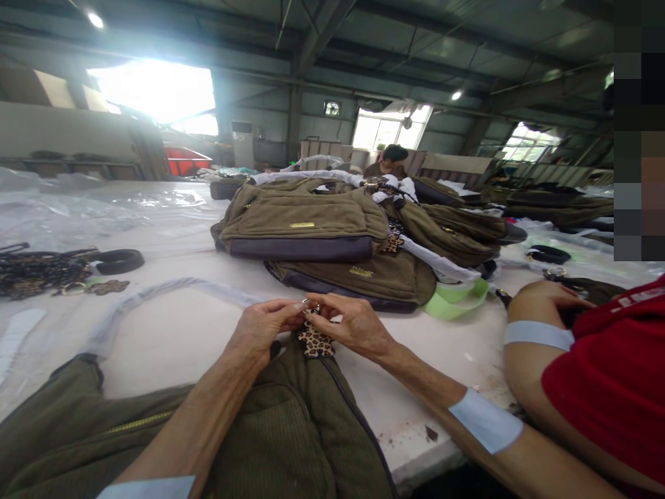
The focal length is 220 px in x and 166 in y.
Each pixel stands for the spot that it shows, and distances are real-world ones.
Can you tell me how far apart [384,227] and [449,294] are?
9.50 inches

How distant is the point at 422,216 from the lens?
1.629ft

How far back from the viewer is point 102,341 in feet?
0.865

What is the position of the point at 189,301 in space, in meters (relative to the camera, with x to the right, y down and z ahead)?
(-0.256, 0.123, 0.360)

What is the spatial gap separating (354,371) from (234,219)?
402 millimetres

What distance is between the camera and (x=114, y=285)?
384 millimetres

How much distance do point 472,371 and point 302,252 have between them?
1.118ft

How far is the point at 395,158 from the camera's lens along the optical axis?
6.452 feet

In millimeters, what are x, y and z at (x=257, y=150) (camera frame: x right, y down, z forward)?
(-2219, -3868, 6106)

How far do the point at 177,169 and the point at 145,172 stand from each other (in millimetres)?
3061

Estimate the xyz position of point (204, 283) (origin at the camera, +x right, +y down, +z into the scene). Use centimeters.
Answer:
(-25.3, 9.0, 40.1)

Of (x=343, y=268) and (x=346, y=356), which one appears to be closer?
(x=346, y=356)

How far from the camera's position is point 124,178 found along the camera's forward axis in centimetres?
167.7

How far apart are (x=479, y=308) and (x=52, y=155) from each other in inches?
125.67

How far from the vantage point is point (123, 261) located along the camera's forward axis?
437mm

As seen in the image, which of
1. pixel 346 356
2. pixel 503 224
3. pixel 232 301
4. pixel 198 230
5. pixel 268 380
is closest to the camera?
pixel 268 380

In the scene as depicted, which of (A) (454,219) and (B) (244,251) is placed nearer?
(B) (244,251)

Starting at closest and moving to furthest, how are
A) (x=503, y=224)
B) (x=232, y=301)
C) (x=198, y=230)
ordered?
1. (x=232, y=301)
2. (x=503, y=224)
3. (x=198, y=230)

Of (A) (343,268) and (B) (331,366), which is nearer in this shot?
(B) (331,366)

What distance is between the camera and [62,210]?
58.2cm

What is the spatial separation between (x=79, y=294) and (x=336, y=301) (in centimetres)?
48.4

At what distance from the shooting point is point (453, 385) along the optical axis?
0.819ft

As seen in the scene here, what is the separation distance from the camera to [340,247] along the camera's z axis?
0.375m
